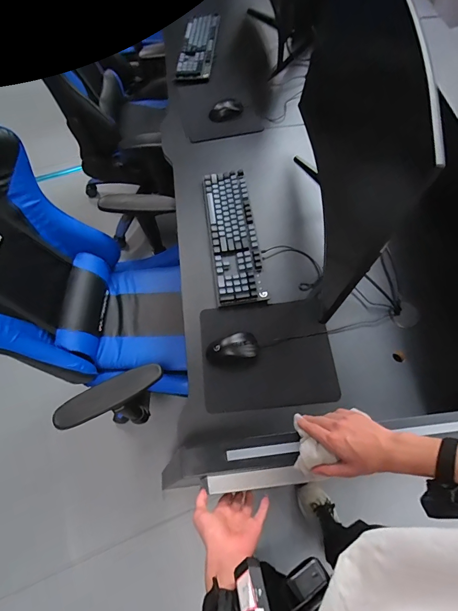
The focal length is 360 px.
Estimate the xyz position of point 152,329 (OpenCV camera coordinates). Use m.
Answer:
(-0.224, 0.072, 1.060)

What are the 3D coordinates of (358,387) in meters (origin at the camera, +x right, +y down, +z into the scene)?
(0.320, 0.202, 0.891)

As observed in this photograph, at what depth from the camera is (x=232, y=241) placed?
939 mm

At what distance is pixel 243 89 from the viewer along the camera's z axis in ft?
3.838

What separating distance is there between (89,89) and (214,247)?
865 mm

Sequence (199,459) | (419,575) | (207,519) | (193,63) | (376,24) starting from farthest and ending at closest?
(193,63) > (376,24) > (199,459) > (207,519) > (419,575)

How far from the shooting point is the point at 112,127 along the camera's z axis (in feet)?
4.471

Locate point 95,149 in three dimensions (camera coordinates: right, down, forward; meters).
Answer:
(-0.515, -0.600, 1.390)

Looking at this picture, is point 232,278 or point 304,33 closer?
point 232,278

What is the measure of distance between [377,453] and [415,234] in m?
0.540

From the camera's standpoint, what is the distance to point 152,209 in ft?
3.540

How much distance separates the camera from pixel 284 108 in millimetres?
1176

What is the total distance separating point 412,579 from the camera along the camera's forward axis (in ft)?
1.142

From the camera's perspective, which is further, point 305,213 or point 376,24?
point 305,213

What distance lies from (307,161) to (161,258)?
0.572m

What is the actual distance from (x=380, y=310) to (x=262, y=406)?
0.368 m

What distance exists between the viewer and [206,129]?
1.138 m

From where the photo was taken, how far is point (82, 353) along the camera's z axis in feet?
3.245

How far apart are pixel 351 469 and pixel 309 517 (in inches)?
34.57

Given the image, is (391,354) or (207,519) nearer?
(207,519)

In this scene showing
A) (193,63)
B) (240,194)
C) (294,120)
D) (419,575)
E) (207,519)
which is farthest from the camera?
(193,63)

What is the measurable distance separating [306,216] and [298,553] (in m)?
1.101

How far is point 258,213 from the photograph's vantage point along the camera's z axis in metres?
1.136
